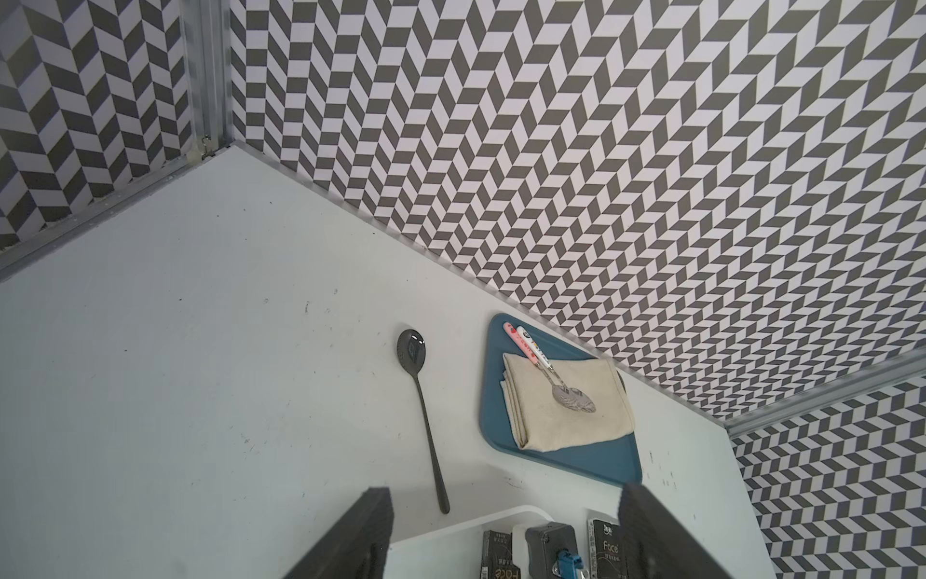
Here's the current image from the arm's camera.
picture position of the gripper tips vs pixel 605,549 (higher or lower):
higher
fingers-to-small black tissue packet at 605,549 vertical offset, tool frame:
down by 37.3 cm
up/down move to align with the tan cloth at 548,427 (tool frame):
down by 27.9 cm
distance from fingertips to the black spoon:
35.4 cm
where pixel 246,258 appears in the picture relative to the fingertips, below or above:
above
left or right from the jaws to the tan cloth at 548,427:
right
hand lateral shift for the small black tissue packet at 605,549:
right by 15.9 cm
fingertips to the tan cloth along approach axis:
28.7 cm
